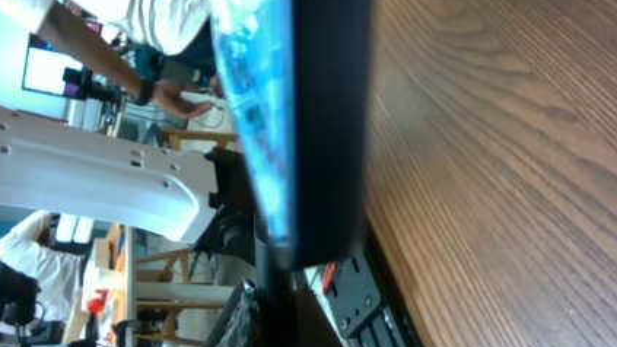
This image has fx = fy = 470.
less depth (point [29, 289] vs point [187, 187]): Point [187, 187]
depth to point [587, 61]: 0.301 m
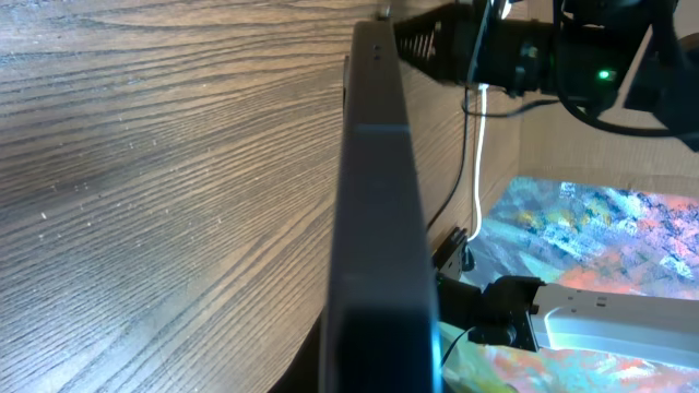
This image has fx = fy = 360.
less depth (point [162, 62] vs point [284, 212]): Point [162, 62]
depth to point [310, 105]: 0.304 m
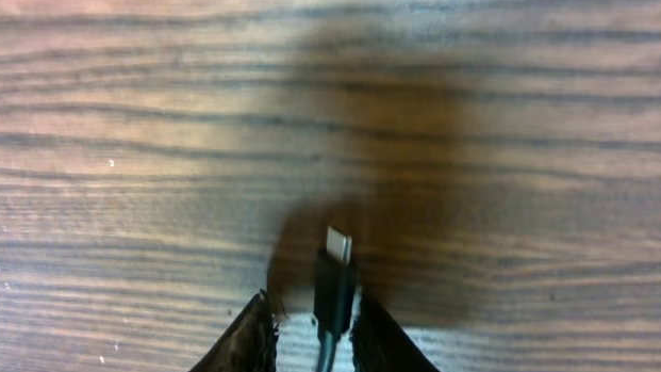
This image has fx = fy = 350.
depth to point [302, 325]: 0.102 m
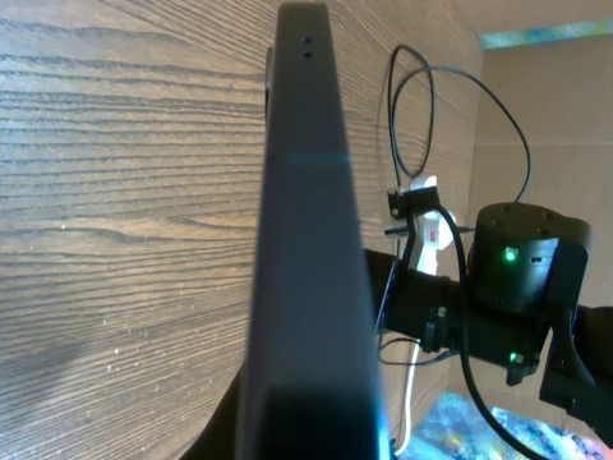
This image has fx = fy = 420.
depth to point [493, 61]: 0.955 m
